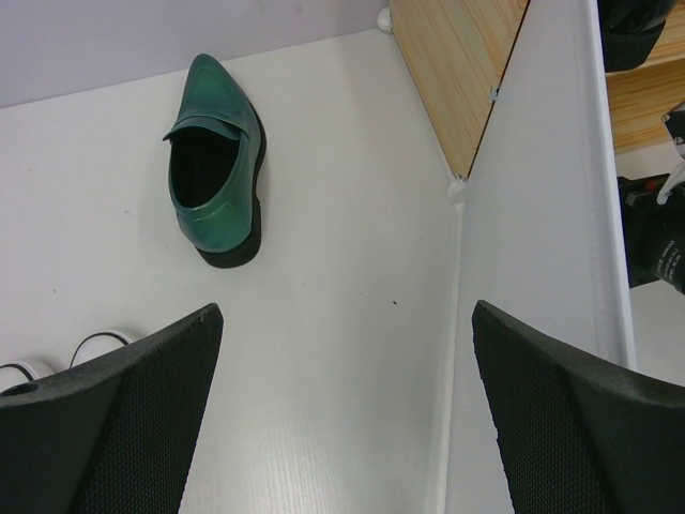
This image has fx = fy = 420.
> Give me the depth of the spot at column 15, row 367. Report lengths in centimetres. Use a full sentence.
From the viewpoint of this photo, the spot at column 15, row 367 is 41.3 centimeters away.
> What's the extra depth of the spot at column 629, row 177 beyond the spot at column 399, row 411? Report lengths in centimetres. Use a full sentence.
Behind the spot at column 399, row 411, at a greater camera distance, sits the spot at column 629, row 177, by 9.1 centimeters.
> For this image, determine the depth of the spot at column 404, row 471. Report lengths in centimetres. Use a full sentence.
The camera's distance to the spot at column 404, row 471 comes out to 39.5 centimeters.
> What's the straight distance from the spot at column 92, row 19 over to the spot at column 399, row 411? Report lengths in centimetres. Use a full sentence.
A string stretched from the spot at column 92, row 19 to the spot at column 399, row 411 would measure 59.5 centimeters.
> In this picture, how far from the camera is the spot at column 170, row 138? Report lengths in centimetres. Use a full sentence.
The camera's distance to the spot at column 170, row 138 comes out to 45.7 centimeters.
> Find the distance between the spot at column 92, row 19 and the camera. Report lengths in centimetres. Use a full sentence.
Seen from the camera, the spot at column 92, row 19 lies at a depth of 52.1 centimeters.
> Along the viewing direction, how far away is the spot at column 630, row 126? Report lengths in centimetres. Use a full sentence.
Looking through the camera, the spot at column 630, row 126 is about 52.2 centimeters away.
